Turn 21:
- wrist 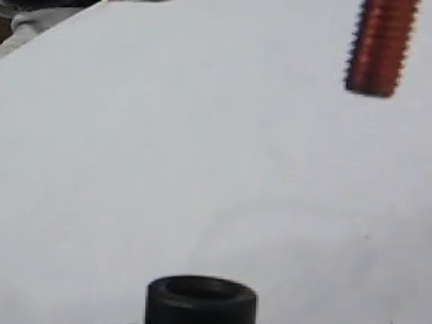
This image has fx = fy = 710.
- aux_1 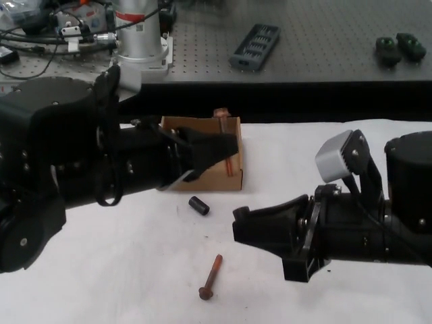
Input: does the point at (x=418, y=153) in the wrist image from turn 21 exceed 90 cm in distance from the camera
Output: nope
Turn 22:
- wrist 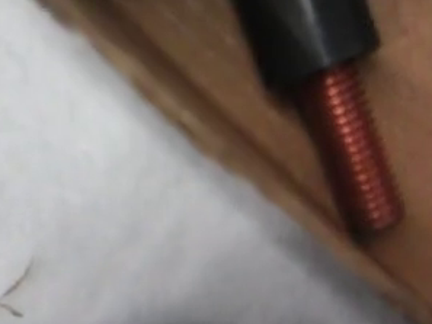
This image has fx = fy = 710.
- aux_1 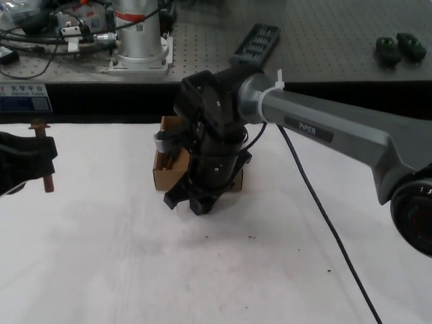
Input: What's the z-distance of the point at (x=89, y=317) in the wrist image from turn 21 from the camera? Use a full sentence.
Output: The point at (x=89, y=317) in the wrist image from turn 21 sits 39.0 cm from the camera.
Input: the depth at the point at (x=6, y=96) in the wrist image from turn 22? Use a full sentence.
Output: Relative to the camera, the point at (x=6, y=96) in the wrist image from turn 22 sits at a depth of 12.3 cm.
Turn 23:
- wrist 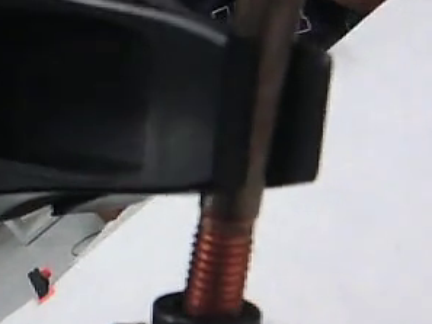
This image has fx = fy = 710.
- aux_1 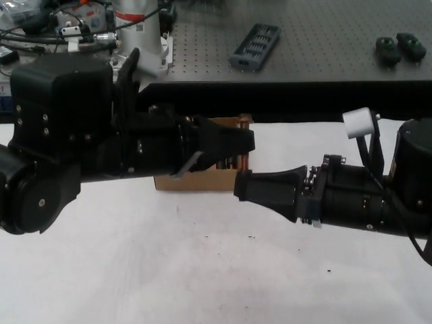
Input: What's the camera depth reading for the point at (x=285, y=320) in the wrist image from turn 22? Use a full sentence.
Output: The camera is separated from the point at (x=285, y=320) in the wrist image from turn 22 by 12.5 cm.
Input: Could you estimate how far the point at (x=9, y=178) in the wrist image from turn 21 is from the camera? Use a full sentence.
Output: The point at (x=9, y=178) in the wrist image from turn 21 sits 51.7 cm from the camera.
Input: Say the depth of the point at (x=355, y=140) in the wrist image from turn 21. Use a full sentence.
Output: The depth of the point at (x=355, y=140) in the wrist image from turn 21 is 42.6 cm.
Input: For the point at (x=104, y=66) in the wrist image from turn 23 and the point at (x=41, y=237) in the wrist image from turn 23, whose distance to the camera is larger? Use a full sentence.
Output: Of the point at (x=104, y=66) in the wrist image from turn 23 and the point at (x=41, y=237) in the wrist image from turn 23, the camera is farther from the point at (x=41, y=237) in the wrist image from turn 23.
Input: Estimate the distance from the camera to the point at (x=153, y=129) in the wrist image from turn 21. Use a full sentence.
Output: From the look of it, the point at (x=153, y=129) in the wrist image from turn 21 is 50.1 cm from the camera.
